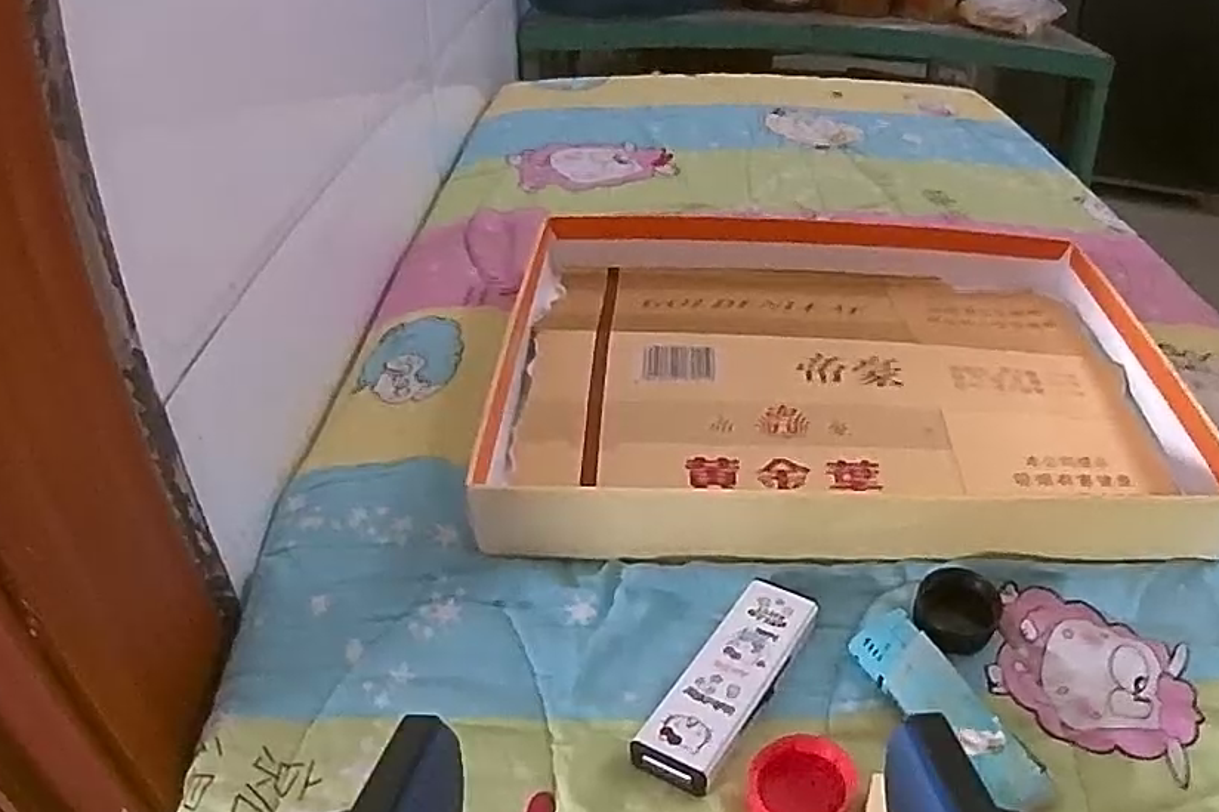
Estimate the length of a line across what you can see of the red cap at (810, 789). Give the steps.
Actual size ≈ 3.3 cm
Edges: (744, 789), (860, 789)
Apparent size = 860 - 744 = 116 px
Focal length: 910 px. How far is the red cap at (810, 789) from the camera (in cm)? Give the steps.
Depth = focal length * actual size / apparent size = 910 * 3.3 / 116 = 25.9 cm
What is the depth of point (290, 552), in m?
0.320
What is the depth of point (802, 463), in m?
0.360
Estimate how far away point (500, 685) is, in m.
0.276
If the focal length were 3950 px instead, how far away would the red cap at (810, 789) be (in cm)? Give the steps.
Depth = focal length * actual size / apparent size = 3950 * 3.3 / 116 = 112.4 cm
